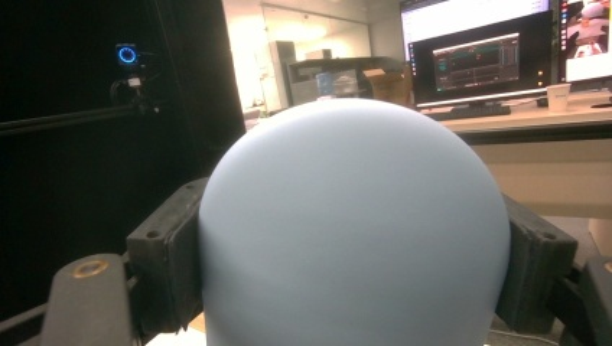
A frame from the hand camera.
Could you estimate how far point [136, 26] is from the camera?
Approximately 1225 millimeters.
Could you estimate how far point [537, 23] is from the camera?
Approximately 1404 millimeters.
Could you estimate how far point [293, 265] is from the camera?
Approximately 67 millimeters.
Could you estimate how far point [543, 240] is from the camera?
Approximately 67 millimeters.
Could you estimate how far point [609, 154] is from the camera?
Approximately 1177 millimeters.
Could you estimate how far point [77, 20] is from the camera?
Approximately 1095 millimeters.
